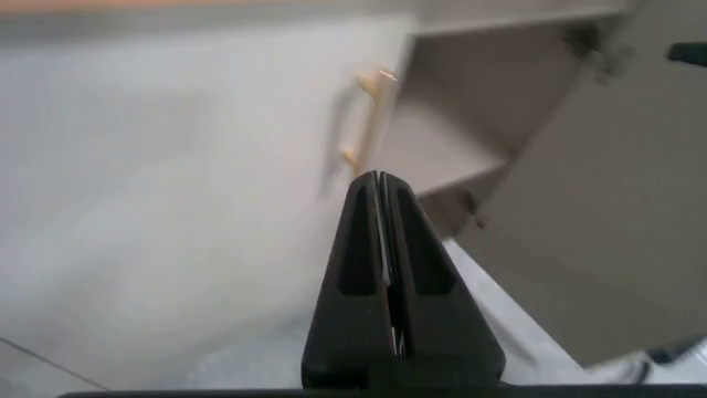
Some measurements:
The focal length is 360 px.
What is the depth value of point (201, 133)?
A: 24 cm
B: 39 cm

A

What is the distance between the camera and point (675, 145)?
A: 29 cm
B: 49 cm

B

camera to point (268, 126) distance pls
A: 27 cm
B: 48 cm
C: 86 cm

A

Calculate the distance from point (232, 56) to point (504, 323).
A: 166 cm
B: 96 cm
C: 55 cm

B

